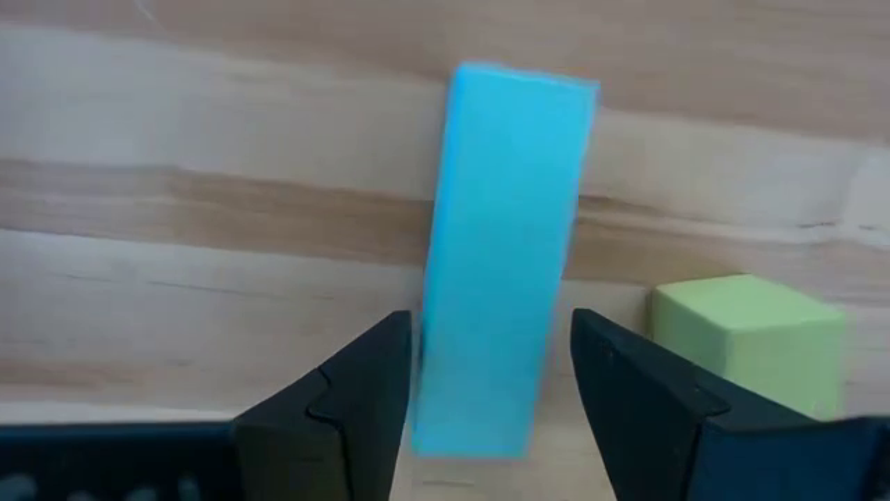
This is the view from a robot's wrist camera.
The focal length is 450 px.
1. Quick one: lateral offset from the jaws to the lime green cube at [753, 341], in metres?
0.055 m right, roughly.
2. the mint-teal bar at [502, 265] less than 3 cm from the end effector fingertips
Yes.
